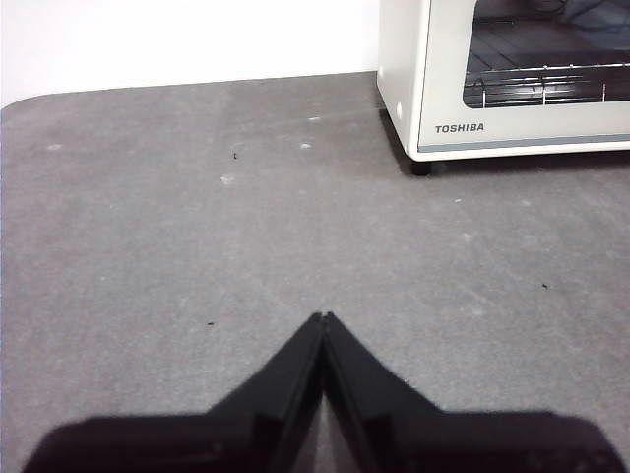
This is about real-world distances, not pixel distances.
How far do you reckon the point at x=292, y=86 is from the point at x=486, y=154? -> 14.0 inches
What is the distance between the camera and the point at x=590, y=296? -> 11.2 inches
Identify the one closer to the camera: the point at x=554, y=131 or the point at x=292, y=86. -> the point at x=554, y=131
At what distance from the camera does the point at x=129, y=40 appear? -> 25.3 inches
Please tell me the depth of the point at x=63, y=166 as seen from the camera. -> 18.5 inches
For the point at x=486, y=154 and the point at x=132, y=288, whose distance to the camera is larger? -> the point at x=486, y=154
